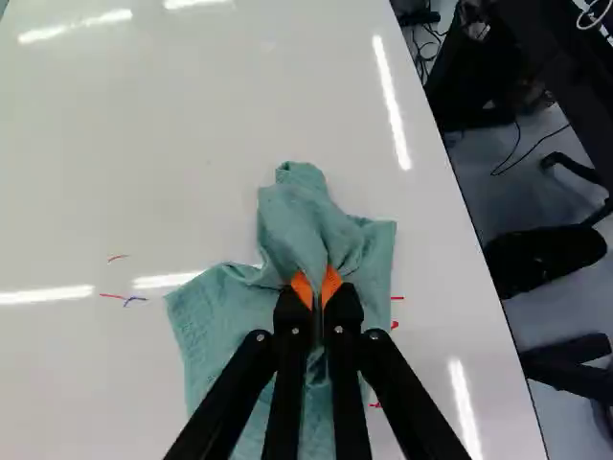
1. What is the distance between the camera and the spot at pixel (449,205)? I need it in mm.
That's 229 millimeters.
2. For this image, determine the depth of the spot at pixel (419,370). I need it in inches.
Roughly 7.5 inches.
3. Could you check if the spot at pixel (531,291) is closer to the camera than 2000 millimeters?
Yes.
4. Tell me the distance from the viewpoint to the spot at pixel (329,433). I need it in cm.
Approximately 16.9 centimeters.
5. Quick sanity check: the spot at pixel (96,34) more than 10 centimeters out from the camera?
Yes.
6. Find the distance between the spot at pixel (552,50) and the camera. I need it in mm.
It's roughly 445 millimeters from the lens.
